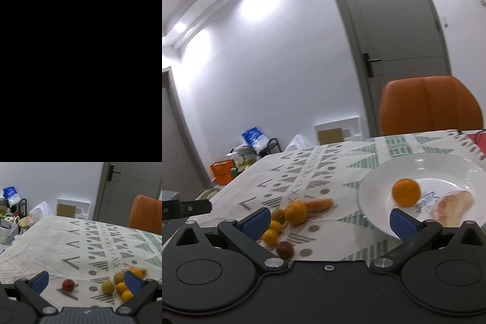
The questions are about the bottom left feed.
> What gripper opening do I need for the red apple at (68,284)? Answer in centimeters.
I'd say 2.5 centimeters.
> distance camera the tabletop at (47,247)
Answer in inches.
13.5 inches or so.
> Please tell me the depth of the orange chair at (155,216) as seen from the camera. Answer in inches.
Its depth is about 32.6 inches.
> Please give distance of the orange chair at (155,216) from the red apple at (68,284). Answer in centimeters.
I'd say 84.2 centimeters.
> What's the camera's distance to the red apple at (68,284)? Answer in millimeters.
The red apple at (68,284) sits about 231 millimeters away.
